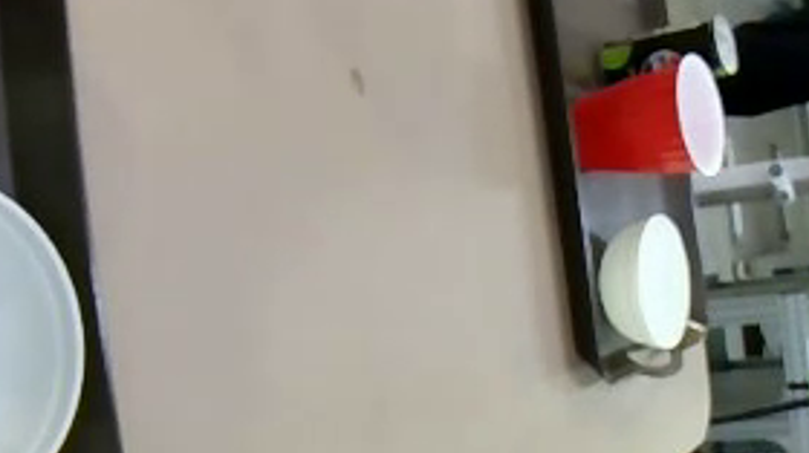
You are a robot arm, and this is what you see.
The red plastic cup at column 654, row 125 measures 8 cm across.
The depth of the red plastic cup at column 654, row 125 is 80 cm.
